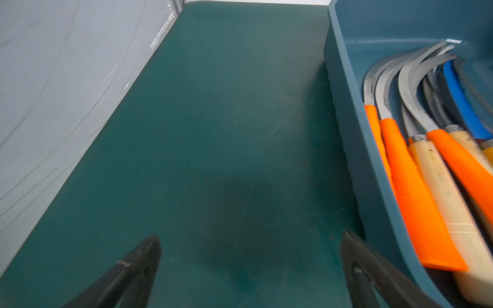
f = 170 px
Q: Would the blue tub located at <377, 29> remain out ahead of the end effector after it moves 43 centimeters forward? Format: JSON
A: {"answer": false}
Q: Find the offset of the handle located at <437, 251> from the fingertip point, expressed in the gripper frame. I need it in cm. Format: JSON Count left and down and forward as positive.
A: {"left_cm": -15.0, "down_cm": 3.8, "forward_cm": 2.4}
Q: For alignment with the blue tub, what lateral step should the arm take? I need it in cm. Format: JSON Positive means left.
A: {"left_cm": -21.0}
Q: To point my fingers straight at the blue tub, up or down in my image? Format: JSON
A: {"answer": "up"}
